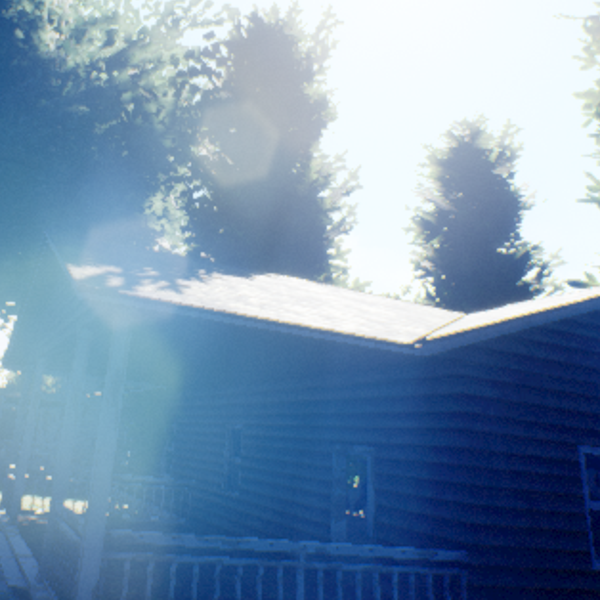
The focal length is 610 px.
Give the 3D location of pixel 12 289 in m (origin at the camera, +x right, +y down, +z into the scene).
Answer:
(-13.18, -0.41, 26.48)

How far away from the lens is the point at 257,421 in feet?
48.4

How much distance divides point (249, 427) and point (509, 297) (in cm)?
1454

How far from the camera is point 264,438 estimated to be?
14.3 meters

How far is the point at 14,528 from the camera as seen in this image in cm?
1241

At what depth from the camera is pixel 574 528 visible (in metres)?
9.97

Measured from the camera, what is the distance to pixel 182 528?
53.8 feet

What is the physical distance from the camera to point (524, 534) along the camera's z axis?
950 cm

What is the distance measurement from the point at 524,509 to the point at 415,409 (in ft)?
5.93

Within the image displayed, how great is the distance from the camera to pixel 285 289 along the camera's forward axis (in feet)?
37.4

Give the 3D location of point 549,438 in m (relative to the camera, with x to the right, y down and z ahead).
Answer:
(3.46, 1.88, 10.09)

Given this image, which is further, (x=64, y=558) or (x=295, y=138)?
(x=295, y=138)

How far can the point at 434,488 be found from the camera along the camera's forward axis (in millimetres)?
9665

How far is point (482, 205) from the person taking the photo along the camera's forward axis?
27318mm

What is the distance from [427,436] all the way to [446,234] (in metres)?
18.9

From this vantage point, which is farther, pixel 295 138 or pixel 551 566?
pixel 295 138

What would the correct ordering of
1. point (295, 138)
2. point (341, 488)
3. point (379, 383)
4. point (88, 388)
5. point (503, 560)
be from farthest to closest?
point (88, 388) → point (295, 138) → point (341, 488) → point (379, 383) → point (503, 560)

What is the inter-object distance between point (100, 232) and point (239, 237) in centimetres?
906

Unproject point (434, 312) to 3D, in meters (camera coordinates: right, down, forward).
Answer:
(2.85, 0.16, 14.56)

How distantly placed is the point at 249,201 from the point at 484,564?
1527 cm

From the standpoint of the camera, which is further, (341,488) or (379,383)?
(341,488)

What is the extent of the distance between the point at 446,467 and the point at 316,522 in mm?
3571

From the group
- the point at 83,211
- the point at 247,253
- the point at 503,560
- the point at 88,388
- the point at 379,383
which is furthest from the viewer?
the point at 88,388
